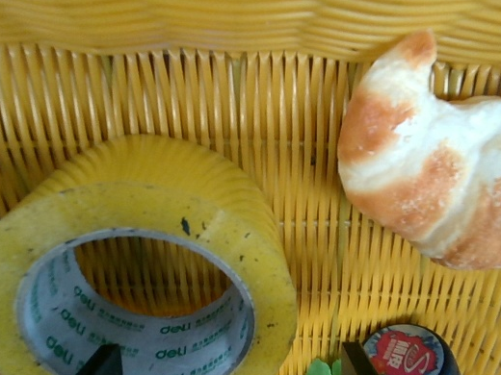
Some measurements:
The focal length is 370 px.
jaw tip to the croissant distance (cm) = 11.4
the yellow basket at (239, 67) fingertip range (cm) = 11.7
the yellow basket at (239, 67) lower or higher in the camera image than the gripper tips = higher
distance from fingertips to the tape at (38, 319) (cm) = 7.8
